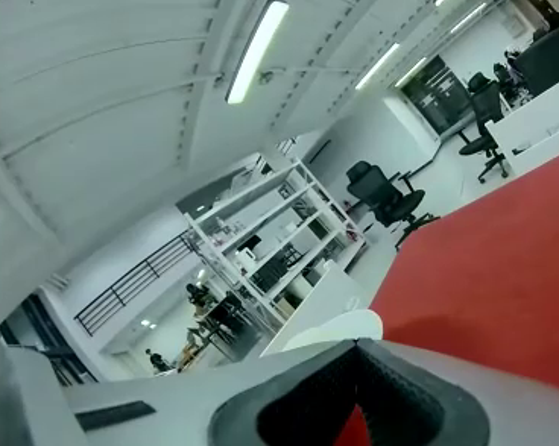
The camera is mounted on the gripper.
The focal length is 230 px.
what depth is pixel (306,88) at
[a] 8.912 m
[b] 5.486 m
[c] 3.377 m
[c]

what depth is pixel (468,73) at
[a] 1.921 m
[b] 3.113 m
[b]

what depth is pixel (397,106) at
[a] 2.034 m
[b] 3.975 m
[b]

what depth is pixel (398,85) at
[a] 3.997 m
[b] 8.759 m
[a]

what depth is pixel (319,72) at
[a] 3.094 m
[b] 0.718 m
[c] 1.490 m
[a]

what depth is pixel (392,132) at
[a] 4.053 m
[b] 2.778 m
[a]

